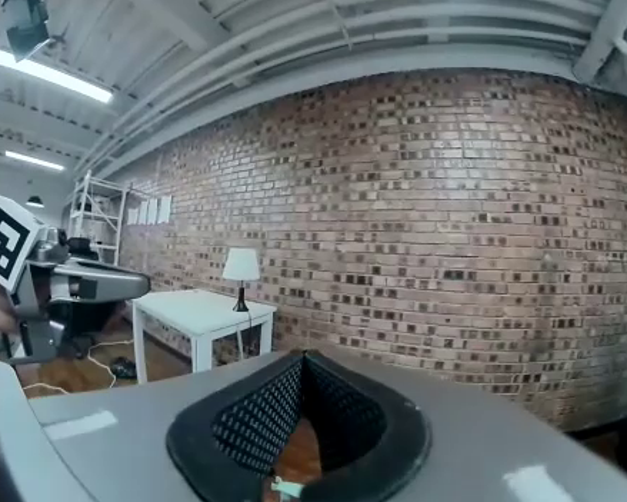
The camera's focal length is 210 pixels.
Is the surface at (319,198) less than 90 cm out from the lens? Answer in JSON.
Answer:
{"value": false}
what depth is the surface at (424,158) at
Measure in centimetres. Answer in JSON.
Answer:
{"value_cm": 110.1}
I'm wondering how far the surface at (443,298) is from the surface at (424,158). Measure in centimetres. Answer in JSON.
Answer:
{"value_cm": 78.4}
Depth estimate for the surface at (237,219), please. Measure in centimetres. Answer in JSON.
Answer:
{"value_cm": 157.7}
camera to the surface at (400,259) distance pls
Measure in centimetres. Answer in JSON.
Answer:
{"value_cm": 113.4}
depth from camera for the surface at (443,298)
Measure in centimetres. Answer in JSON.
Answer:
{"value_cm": 103.4}
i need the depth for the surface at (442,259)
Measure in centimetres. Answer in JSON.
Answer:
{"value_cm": 105.0}
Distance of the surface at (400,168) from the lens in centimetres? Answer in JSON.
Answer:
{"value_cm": 115.2}
